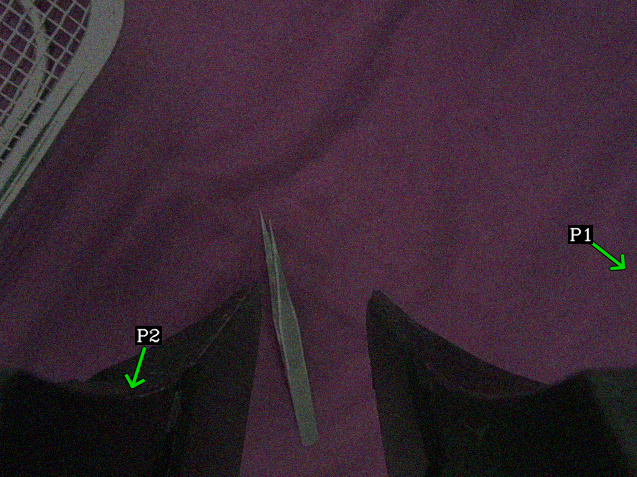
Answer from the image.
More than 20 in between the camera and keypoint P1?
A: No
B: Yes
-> A
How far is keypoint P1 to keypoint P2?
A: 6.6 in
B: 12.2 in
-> B
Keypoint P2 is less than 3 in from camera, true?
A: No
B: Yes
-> B
